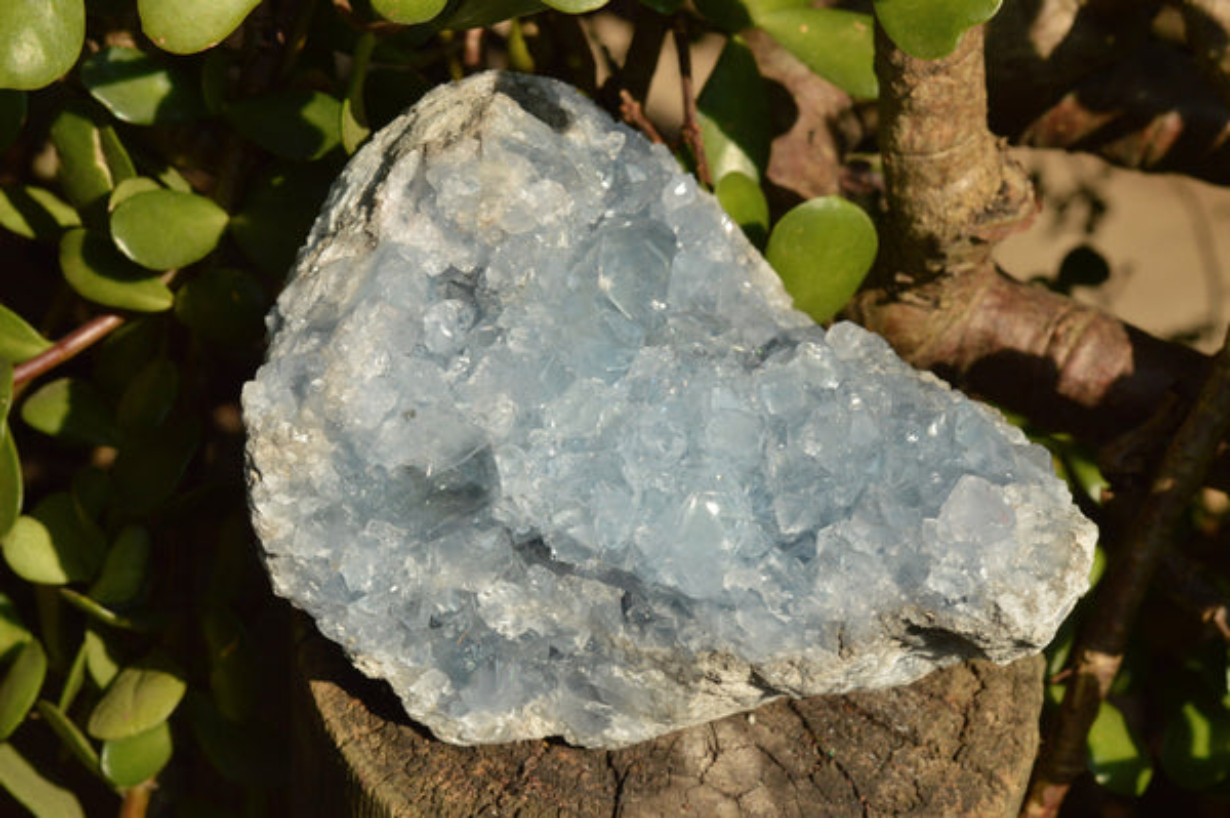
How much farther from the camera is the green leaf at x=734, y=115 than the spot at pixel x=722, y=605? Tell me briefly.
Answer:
65 mm.
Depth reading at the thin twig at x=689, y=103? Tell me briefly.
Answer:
The depth is 358 mm.
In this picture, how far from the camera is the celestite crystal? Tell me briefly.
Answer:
296 mm from the camera.
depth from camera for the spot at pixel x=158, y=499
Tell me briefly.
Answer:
It's about 351 mm away.
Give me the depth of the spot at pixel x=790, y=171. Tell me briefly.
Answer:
415 mm, roughly.
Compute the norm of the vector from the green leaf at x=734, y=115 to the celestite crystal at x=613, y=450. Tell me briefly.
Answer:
approx 92 mm
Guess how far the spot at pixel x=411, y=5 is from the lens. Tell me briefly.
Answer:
297 mm or so.
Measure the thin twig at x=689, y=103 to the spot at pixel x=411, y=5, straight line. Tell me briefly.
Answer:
Best guess: 77 mm.
